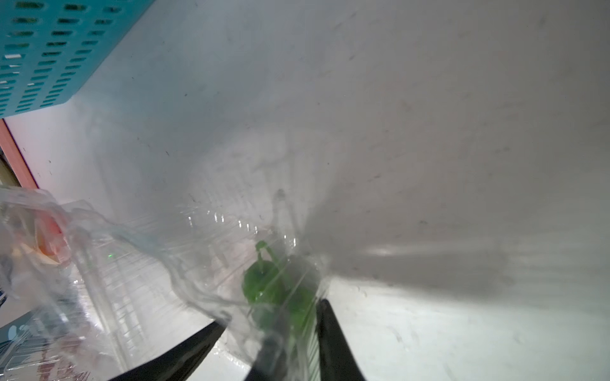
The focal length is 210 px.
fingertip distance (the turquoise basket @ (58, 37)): 17.2 centimetres.
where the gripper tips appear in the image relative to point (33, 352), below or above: Above.
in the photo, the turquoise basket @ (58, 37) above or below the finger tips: Above.
